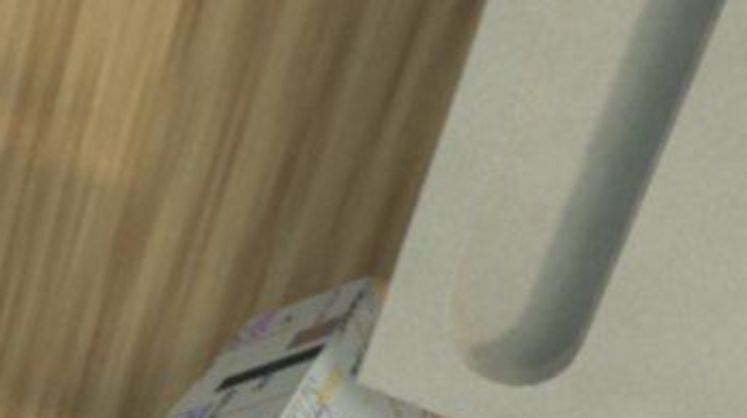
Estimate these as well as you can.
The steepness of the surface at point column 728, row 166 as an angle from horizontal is 0°.
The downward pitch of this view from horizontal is 72°.
